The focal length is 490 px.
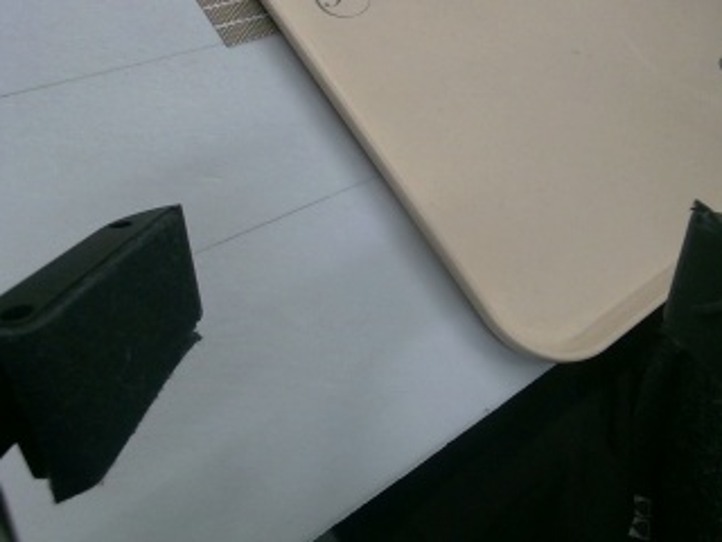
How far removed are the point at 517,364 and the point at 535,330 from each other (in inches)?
0.63

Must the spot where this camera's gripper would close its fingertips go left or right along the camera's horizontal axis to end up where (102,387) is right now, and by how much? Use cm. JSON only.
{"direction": "left", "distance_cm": 4.8}

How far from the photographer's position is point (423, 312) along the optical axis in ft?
0.630

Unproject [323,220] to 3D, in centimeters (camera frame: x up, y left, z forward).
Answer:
(2.1, 1.5, 20.1)

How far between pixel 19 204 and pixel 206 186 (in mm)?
62

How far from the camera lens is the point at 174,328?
0.085m

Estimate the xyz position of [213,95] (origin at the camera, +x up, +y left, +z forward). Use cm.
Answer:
(7.5, 6.3, 21.6)

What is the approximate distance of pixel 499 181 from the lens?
0.222 m

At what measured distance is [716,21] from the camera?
309 millimetres

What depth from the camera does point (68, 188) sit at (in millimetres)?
186

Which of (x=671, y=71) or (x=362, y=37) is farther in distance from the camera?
(x=671, y=71)

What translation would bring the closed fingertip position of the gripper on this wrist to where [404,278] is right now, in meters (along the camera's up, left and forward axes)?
(-0.008, -0.005, 0.090)

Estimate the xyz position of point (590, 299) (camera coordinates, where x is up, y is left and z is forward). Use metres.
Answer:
(-0.012, -0.099, 0.205)

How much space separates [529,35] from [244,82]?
0.160 m

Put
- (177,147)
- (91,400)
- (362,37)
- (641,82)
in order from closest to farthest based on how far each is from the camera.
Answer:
(91,400), (177,147), (362,37), (641,82)

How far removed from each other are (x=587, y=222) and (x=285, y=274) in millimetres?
141

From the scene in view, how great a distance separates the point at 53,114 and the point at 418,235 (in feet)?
0.494

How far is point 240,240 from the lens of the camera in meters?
0.191

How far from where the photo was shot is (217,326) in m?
0.175

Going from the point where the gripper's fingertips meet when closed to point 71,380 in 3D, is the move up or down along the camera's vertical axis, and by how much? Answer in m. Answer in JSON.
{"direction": "down", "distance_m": 0.018}

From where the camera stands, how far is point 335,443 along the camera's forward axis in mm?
166

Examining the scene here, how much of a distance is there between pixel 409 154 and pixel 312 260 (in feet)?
0.224

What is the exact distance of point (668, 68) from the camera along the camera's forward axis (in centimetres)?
27.9

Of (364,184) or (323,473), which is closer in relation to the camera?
(323,473)

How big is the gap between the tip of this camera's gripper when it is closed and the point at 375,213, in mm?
102

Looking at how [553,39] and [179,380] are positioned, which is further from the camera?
[553,39]

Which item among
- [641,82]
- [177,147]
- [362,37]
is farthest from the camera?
[641,82]
